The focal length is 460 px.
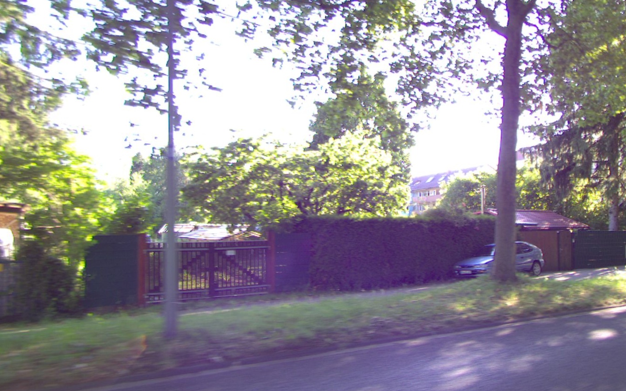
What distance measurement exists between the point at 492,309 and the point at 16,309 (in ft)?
35.7

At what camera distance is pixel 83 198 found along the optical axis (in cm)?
1248

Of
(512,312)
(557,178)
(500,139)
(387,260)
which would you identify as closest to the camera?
(512,312)

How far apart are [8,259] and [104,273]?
2.10m

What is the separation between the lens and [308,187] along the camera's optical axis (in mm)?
18673

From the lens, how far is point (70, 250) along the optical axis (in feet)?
39.5

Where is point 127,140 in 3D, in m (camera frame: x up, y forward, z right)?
(0.92, 8.30, -3.22)

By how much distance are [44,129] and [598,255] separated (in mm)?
24421

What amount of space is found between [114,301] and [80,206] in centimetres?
258

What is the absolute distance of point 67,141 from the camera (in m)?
13.8

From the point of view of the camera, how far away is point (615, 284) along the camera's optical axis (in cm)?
942

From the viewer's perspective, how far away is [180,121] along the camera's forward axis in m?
8.34

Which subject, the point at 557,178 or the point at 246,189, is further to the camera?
the point at 557,178

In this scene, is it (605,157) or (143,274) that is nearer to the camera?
(143,274)

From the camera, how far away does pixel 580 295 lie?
27.1ft

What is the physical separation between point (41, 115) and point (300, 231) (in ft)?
28.3

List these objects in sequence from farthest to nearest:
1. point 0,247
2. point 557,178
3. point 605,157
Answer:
point 557,178
point 605,157
point 0,247

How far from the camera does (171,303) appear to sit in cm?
1226

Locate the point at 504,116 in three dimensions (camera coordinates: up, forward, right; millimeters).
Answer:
(1657, 9889, 4172)

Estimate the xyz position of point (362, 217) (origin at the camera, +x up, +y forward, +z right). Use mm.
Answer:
(-745, 16017, 1747)

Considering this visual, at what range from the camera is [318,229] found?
50.2ft

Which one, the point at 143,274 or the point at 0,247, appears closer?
the point at 0,247

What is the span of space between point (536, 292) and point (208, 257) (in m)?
9.11
